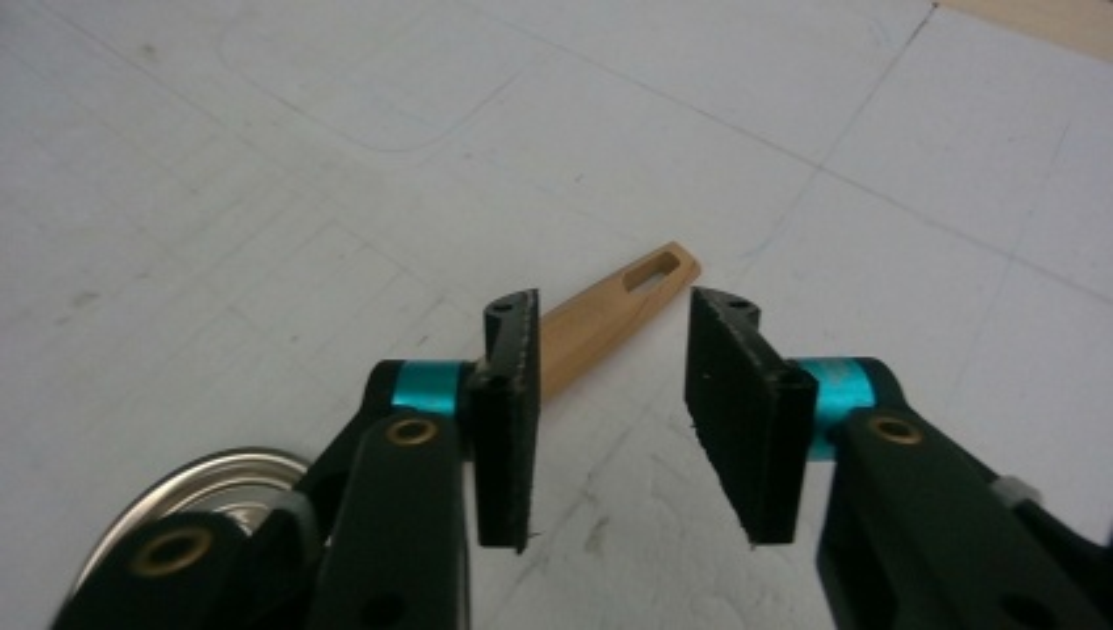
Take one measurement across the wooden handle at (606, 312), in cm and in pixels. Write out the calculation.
Physical span ≈ 2.0 cm
Edges: (587, 288), (626, 338)
Span in pixels = √((626 − 587)² + (338 − 288)²) = 63 px
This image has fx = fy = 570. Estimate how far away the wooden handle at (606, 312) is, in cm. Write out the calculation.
Distance from the camera = focal length × physical span / span in pixels = 570 × 2.0 / 63 = 18.1 cm
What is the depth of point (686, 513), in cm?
15.9
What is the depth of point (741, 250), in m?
0.203
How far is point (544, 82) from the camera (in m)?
0.251
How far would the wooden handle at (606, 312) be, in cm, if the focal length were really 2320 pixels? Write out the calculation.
Distance from the camera = focal length × physical span / span in pixels = 2320 × 2.0 / 63 = 73.7 cm
